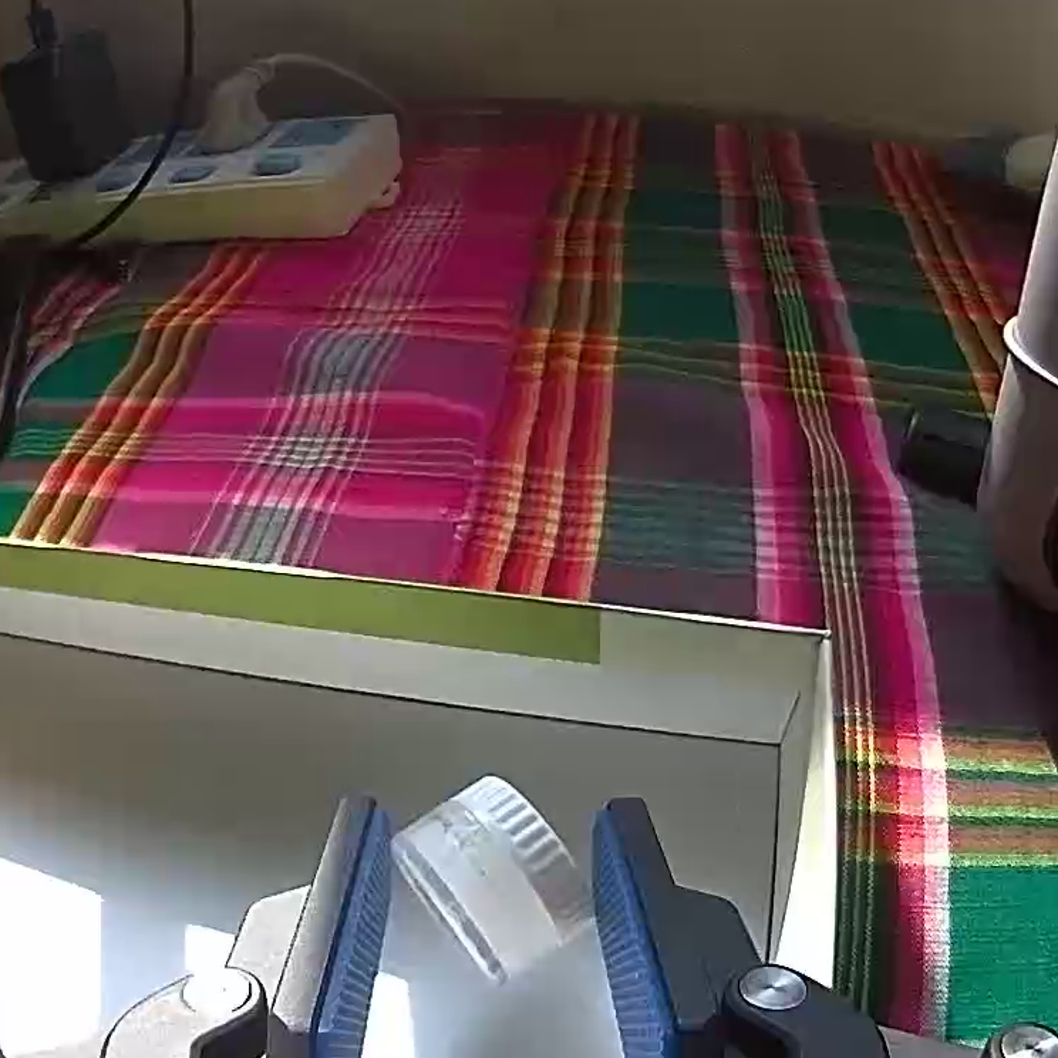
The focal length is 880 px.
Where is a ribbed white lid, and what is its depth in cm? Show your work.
Pixel: (489, 871)
Edges: (438, 805), (557, 950)
Apparent size = √((557 - 438)² + (950 - 805)²) = 188 px
Real size ≈ 2.6 cm
Depth = focal length · real size / apparent size = 880 · 2.6 / 188 = 12.2 cm
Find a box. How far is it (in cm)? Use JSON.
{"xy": [347, 704], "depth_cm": 17.3}
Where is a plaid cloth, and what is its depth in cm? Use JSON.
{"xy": [703, 391], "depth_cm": 23.2}
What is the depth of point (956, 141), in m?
0.344
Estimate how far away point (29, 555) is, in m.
0.166
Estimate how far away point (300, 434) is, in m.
0.235
